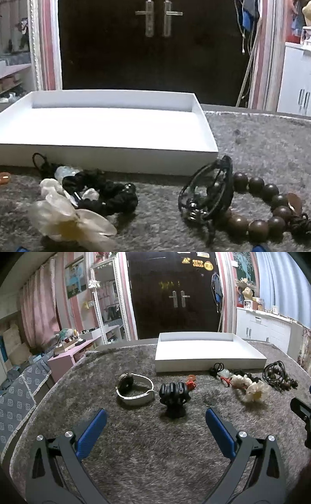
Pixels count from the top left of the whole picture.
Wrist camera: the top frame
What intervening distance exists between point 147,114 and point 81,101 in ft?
0.45

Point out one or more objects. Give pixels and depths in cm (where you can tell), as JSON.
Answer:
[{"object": "cream flower", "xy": [70, 219], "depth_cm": 17.6}, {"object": "white tray", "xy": [90, 143]}]

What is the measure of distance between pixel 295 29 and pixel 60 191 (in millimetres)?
1743

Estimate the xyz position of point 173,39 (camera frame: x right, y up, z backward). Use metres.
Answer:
(0.133, 0.634, -1.863)

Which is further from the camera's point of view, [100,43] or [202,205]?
[100,43]

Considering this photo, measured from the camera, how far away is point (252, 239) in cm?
20.5

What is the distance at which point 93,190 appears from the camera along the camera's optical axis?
238mm

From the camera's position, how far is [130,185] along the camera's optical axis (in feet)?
0.86

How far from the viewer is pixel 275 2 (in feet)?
4.93

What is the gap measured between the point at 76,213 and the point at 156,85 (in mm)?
1841

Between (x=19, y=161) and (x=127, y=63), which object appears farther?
(x=127, y=63)

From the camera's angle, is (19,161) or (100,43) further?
(100,43)

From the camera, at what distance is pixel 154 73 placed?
1.95 meters

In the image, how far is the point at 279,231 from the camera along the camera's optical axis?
0.678ft

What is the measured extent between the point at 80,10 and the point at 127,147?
1.81 metres

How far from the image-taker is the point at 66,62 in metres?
1.92

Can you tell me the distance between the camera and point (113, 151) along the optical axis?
0.29 m

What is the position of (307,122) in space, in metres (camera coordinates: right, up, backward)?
(0.334, 0.020, -0.514)
